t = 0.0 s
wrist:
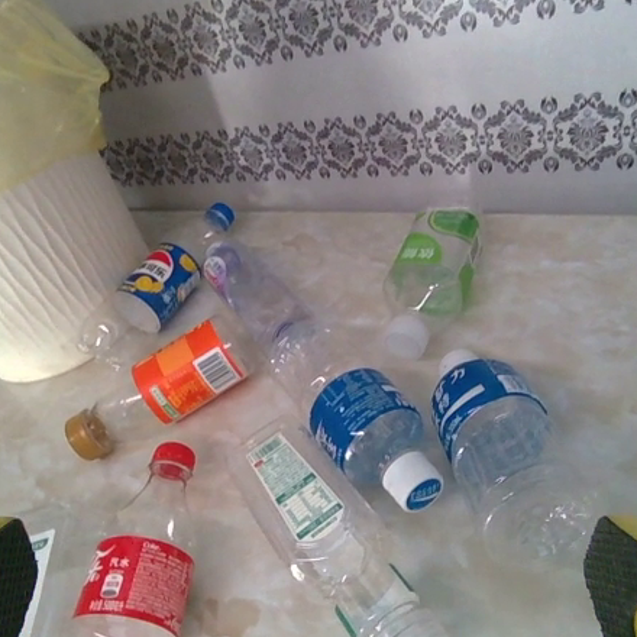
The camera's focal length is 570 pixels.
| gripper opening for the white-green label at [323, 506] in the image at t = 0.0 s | 3 cm. |
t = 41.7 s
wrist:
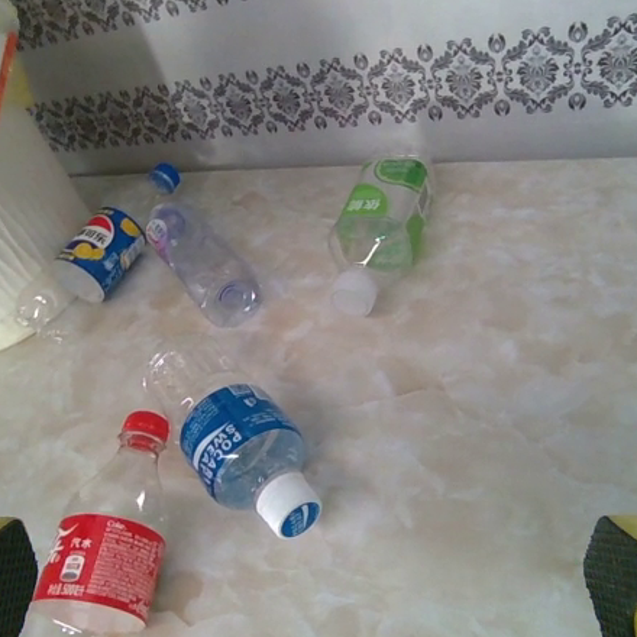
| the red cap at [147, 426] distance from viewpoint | 37 cm. |
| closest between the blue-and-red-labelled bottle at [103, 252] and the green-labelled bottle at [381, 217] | The green-labelled bottle. |
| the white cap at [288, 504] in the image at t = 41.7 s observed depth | 30 cm. |
